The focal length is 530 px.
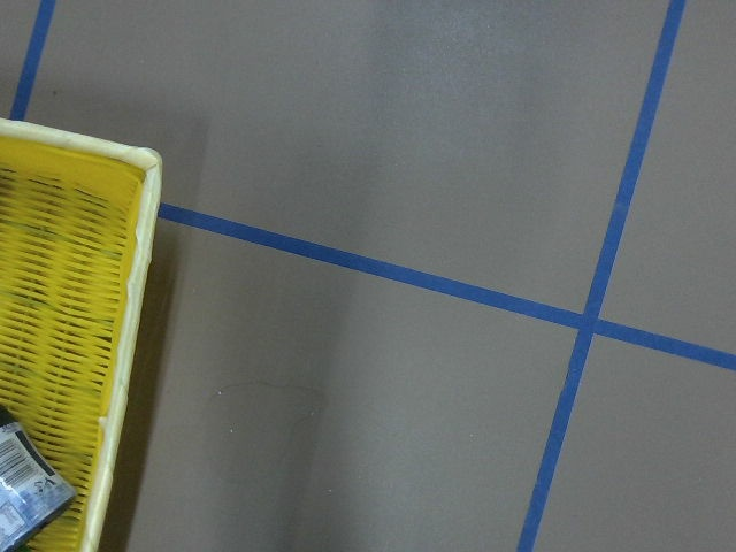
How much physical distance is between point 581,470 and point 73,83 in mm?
424

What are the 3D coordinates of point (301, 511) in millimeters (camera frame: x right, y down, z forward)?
(-44, 157, 351)

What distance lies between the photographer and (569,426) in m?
0.35

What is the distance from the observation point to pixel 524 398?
13.83 inches

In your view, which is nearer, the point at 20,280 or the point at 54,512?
the point at 54,512

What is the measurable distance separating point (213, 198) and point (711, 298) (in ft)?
1.10

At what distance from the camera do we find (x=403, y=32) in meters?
0.35

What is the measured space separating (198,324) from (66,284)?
8.7 cm

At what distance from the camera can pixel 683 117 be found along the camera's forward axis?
0.35 m

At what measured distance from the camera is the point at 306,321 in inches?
13.78

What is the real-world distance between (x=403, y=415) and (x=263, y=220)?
159 millimetres

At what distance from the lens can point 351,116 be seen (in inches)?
13.80

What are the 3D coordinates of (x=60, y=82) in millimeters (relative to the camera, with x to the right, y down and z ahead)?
(-205, -128, 352)

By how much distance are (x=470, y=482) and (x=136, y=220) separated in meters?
0.26

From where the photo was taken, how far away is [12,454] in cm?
31.0

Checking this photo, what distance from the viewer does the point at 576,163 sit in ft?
1.15

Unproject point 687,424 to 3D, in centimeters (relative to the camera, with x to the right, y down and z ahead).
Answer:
(21.1, 10.0, 35.0)

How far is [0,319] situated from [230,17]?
24.8 cm

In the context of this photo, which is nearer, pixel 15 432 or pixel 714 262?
pixel 15 432

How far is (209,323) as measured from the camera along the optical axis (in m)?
0.35
